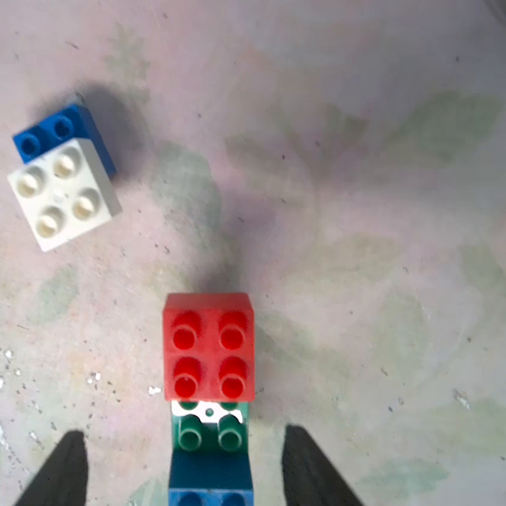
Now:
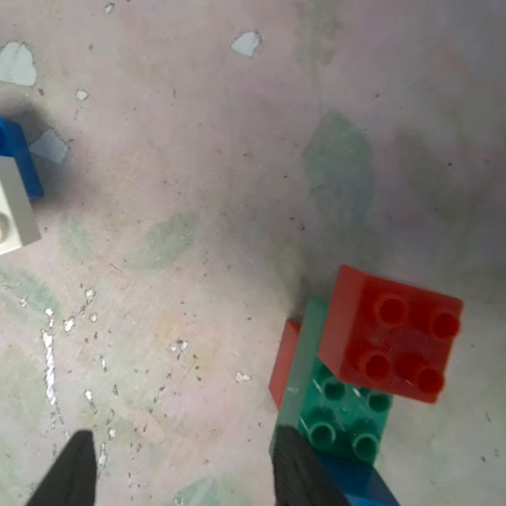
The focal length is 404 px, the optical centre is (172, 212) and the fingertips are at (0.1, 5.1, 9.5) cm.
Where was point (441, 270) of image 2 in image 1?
[302, 253]
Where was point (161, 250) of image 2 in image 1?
[54, 303]
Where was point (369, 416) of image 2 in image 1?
[229, 413]
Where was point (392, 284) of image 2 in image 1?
[183, 315]
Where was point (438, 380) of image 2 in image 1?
[238, 385]
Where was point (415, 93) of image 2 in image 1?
[233, 101]
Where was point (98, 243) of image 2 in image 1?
[2, 311]
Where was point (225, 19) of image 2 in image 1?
[48, 91]
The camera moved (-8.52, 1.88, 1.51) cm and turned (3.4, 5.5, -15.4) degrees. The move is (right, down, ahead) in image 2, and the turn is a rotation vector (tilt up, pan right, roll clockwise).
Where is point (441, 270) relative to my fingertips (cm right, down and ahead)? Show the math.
Same point in image 1: (302, 253)
Lens distortion: small
With the camera's turn undone = (302, 253) rotated by (-3.4, -5.5, 15.4) degrees = (244, 303)
Shift in x = 244 - 441 = -197 px
Pixels from centre = 244 - 172 = 72 px
Depth = (focal length × move right - pixels from centre × move ahead) / shift = (404 × (-8.52) - 72 × 1.51) / (-197) = (-3442.08 - 108.72) / (-197) = -3550.8 / (-197) = 18.0 cm
Right of the camera ≈ 12.0 cm
Down from the camera ≈ 2.4 cm
Offset = (right, down, depth) - fingertips = (12.0, 2.4, 18.0) - (0.1, 5.1, 9.5) = (11.9, -2.7, 8.5) cm
Between the fingers? no
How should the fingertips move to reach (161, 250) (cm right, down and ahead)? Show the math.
Same point in image 1: (54, 303)
Lens distortion: small
With the camera's turn undone = (54, 303) rotated by (-3.4, -5.5, 15.4) degrees = (-15, 290)
Shift in x = -15 - 161 = -176 px
Pixels from centre = -15 - 172 = -187 px
Depth = (focal length × move right - pixels from centre × move ahead) / shift = (404 × (-8.52) - (-187) × 1.51) / (-176) = (-3442.08 - (-282.37)) / (-176) = -3159.71 / (-176) = 18.0 cm
Right of the camera = (x - centre x) × depth / focal length = (161 - 172) × 18.0 / 404 = -0.5 cm
Down from the camera = (y - centre y) × depth / focal length = (250 - 212) × 18.0 / 404 = 1.7 cm
Offset = (right, down, depth) - fingertips = (-0.5, 1.7, 18.0) - (0.1, 5.1, 9.5) = (-0.6, -3.4, 8.5) cm
Between the fingers? no
